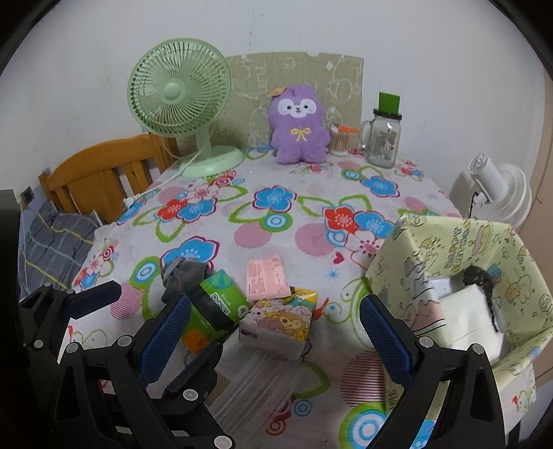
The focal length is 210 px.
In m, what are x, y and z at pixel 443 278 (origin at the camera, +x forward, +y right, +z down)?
(0.194, 0.204, 0.051)

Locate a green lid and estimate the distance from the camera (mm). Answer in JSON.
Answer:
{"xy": [389, 103], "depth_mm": 363}

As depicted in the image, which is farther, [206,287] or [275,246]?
[275,246]

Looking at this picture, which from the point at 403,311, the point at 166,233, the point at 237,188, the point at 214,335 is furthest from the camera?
the point at 237,188

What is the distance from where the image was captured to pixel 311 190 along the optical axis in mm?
387

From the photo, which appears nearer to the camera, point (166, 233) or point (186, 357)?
point (186, 357)

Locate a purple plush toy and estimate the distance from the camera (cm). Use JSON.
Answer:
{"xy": [298, 127], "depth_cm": 43.8}

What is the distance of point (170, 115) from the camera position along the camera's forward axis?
1.077ft

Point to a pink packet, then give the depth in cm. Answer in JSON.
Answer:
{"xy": [268, 281], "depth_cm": 19.9}

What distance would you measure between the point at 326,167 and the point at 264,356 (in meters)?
0.416

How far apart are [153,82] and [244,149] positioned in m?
0.341

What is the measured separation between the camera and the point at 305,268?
25.2 centimetres

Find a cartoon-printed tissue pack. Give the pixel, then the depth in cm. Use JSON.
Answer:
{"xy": [279, 321], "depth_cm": 15.2}

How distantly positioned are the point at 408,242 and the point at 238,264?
0.194m

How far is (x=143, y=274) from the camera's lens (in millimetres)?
252

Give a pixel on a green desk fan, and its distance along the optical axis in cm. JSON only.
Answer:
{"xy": [180, 114], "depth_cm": 33.1}

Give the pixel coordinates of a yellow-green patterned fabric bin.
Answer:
[518,256]

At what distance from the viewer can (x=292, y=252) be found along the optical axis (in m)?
0.272

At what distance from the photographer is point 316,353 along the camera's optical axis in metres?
0.174

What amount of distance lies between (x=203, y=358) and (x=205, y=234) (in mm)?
231

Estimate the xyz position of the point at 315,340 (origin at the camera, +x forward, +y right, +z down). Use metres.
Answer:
(0.185, 0.039, 0.099)

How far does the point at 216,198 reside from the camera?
0.389 meters

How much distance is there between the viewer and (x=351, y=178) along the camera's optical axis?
0.420 m
